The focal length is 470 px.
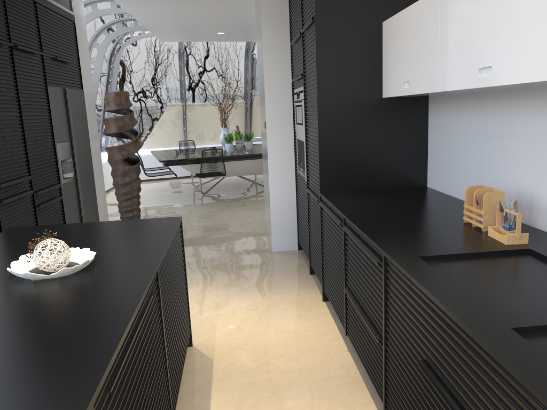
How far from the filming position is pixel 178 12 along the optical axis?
6.70m

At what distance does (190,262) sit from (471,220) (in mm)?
3099

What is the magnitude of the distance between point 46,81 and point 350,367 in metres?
3.79

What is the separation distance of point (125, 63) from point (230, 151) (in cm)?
358

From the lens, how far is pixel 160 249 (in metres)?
2.21

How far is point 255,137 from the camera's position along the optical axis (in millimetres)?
11964

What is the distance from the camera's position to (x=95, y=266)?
78.3 inches

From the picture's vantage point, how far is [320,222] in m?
3.55

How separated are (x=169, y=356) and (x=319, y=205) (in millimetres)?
1821

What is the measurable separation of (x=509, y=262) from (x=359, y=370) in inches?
46.4

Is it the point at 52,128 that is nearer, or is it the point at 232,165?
the point at 52,128

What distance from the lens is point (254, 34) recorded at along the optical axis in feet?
29.5

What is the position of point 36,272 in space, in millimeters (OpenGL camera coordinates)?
(-977, -278, -1948)

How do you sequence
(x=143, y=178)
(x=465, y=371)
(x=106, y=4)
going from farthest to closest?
(x=143, y=178) → (x=106, y=4) → (x=465, y=371)

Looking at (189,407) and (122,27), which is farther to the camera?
(122,27)

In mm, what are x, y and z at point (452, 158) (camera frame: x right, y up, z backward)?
(1177, 304, -3121)

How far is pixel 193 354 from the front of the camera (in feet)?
9.66

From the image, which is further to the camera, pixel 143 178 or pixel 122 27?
pixel 143 178

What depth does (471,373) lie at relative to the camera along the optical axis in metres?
1.30

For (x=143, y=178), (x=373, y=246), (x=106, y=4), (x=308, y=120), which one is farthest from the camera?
(x=143, y=178)

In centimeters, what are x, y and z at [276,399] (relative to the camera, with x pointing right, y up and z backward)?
(2, -101, -245)

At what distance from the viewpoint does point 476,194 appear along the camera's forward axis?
231 centimetres

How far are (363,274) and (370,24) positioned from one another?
72.6 inches
